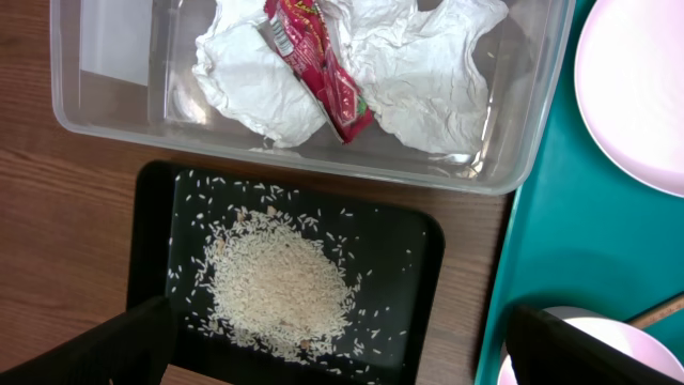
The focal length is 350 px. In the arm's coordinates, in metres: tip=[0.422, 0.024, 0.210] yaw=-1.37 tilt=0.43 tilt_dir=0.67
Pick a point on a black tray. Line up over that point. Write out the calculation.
Black tray: at (392, 230)
Going straight down, the gripper lands at: (390, 214)
Gap right in the picture ≈ 0.003 m
Gap up in the picture ≈ -0.015 m
Picture right, in the arm's axes = (cos(yaw), sin(yaw)) = (cos(-1.37), sin(-1.37)) = (0.199, -0.980)
Picture up, in the arm's axes = (-sin(yaw), cos(yaw)) = (0.980, 0.199)
Move = gap right × picture right + gap up × picture up = 0.003 × (0.199, -0.980) + (-0.015) × (0.980, 0.199) = (-0.014, -0.006) m
Target = tip + move = (0.422, 0.024) + (-0.014, -0.006) = (0.408, 0.018) m
Distance to move = √((-0.014)² + (-0.006)²) = 0.015 m
Already lined up (within 0.02 m)? 0.015 < 0.02, so yes
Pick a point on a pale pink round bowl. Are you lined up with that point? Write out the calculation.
Pale pink round bowl: at (631, 48)
Going straight down, the gripper lands at: (390, 214)
Gap right in the picture ≈ 0.170 m
Gap up in the picture ≈ 0.128 m
Picture right, in the arm's axes = (cos(yaw), sin(yaw)) = (cos(-1.37), sin(-1.37)) = (0.199, -0.980)
Picture up, in the arm's axes = (-sin(yaw), cos(yaw)) = (0.980, 0.199)
Move = gap right × picture right + gap up × picture up = 0.170 × (0.199, -0.980) + 0.128 × (0.980, 0.199) = (0.159, -0.141) m
Target = tip + move = (0.422, 0.024) + (0.159, -0.141) = (0.581, -0.117) m
Distance to move = √(0.159² + (-0.141)²) = 0.213 m
Lined up (within 0.02 m)? 0.213 ≥ 0.02, so no
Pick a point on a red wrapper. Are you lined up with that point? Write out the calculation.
Red wrapper: at (300, 31)
Going straight down, the gripper lands at: (390, 214)
Gap right in the picture ≈ -0.070 m
Gap up in the picture ≈ 0.145 m
Picture right, in the arm's axes = (cos(yaw), sin(yaw)) = (cos(-1.37), sin(-1.37)) = (0.199, -0.980)
Picture up, in the arm's axes = (-sin(yaw), cos(yaw)) = (0.980, 0.199)
Move = gap right × picture right + gap up × picture up = -0.070 × (0.199, -0.980) + 0.145 × (0.980, 0.199) = (0.128, 0.097) m
Target = tip + move = (0.422, 0.024) + (0.128, 0.097) = (0.550, 0.121) m
Distance to move = √(0.128² + 0.097²) = 0.161 m
Lined up (within 0.02 m)? 0.161 ≥ 0.02, so no
